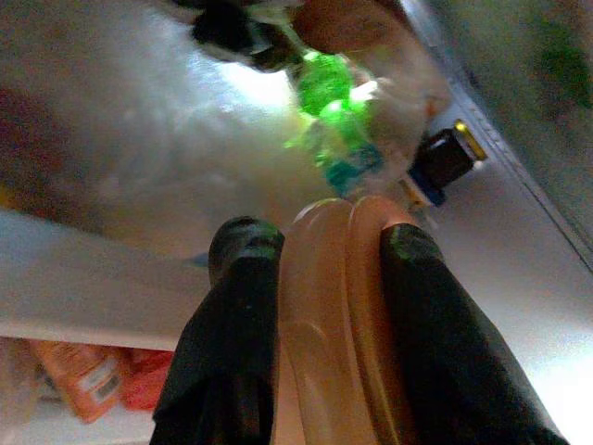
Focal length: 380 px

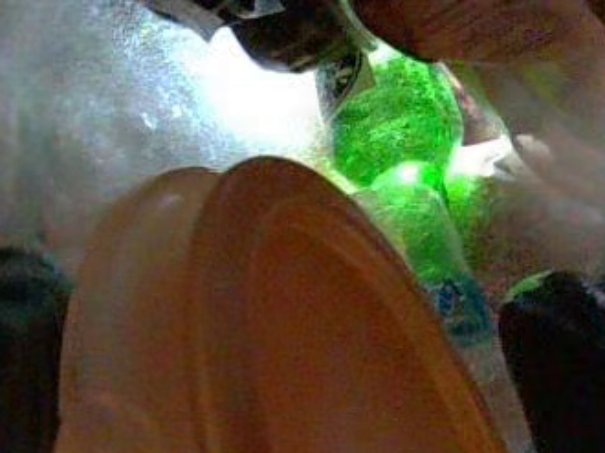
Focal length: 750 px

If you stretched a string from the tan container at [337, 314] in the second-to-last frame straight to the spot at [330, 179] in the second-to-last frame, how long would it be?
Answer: I'd say 27.9 cm.
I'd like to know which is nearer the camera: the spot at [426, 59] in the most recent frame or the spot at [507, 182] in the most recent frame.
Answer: The nearer one is the spot at [426, 59] in the most recent frame.
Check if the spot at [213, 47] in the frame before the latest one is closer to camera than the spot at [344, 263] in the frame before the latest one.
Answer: Nope.
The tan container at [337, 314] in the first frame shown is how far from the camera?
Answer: About 7.1 cm from the camera.
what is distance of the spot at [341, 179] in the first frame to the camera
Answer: It's 33.6 cm away.
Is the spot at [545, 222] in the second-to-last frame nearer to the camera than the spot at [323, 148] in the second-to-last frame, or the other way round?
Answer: The spot at [323, 148] in the second-to-last frame is closest.
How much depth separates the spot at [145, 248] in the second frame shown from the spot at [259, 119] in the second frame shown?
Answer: It's 27.2 cm deeper.
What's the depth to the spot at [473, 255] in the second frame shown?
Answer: Somewhere near 35.1 cm.
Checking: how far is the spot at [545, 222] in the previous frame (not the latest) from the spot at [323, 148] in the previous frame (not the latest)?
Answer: Straight line: 29.1 cm.
